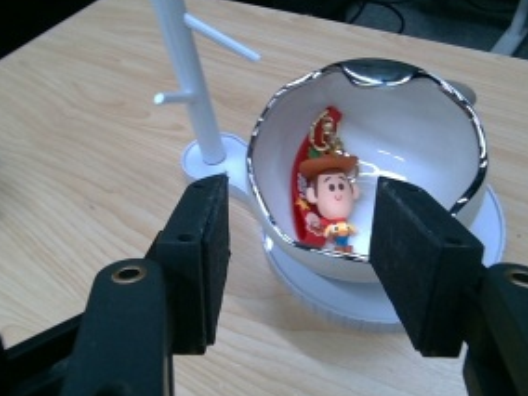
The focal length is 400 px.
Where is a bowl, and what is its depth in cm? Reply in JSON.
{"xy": [372, 103], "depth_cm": 27.5}
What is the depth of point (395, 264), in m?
0.10
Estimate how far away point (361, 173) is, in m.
0.30
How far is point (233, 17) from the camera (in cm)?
53.1
